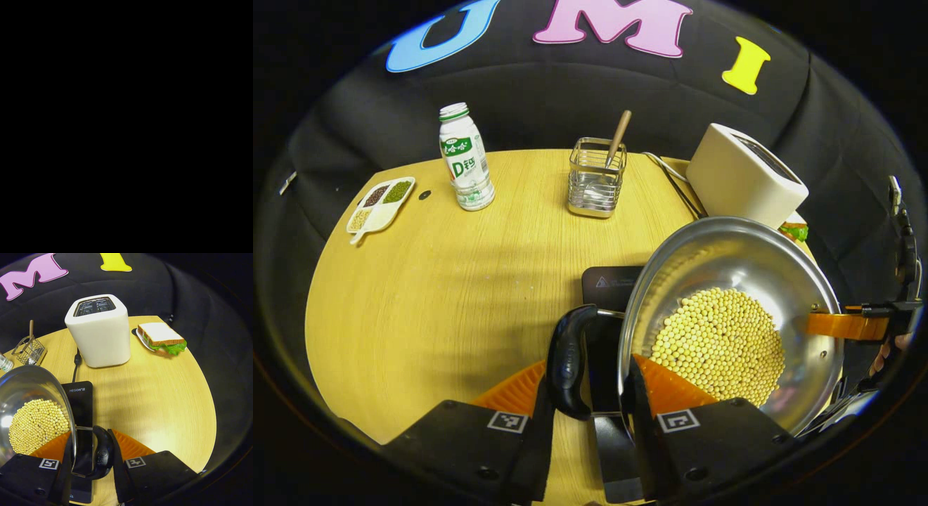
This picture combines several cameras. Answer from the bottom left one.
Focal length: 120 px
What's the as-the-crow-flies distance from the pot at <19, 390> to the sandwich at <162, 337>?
Best guess: 15.0 in.
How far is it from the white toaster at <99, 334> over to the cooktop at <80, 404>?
I'd say 6.0 in.
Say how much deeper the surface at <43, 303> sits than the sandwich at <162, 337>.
2.3 in behind.
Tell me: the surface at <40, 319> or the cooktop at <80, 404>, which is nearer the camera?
The cooktop at <80, 404>.
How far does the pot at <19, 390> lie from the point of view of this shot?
Maybe 6.4 in.
